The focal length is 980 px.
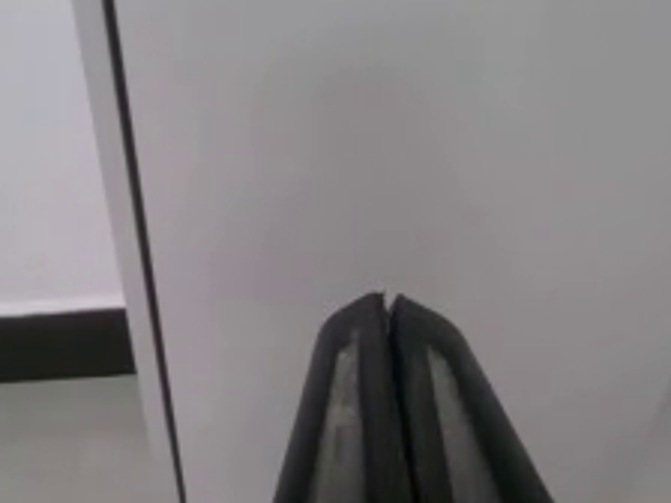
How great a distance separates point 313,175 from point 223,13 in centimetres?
5.9

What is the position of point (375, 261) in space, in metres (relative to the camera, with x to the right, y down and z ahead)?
(0.012, 0.004, 0.329)

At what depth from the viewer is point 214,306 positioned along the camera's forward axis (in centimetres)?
33.1

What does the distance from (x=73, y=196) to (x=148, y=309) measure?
0.824 feet

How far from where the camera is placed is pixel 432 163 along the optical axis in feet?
1.00

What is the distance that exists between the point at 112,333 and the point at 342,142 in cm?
36.1

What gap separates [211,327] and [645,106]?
157 mm

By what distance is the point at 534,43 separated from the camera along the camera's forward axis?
11.20 inches

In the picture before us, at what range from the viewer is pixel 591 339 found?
1.214ft

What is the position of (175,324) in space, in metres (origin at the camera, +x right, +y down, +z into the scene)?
(-0.056, 0.026, 0.333)

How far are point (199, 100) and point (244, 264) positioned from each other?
0.06m

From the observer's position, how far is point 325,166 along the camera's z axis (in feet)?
0.99

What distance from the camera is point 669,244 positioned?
1.125ft

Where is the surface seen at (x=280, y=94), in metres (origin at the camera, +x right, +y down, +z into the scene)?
(-0.017, -0.044, 0.282)

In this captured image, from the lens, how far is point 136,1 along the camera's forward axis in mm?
258

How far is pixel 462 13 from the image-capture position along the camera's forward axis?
0.902ft

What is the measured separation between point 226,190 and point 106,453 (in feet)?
1.14

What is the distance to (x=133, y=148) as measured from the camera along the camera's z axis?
0.29 metres
